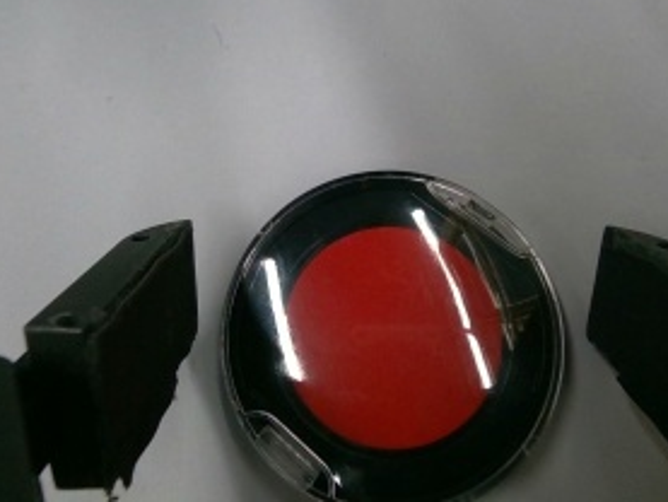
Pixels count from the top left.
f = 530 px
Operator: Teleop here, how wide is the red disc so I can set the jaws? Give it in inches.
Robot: roughly 1.5 inches
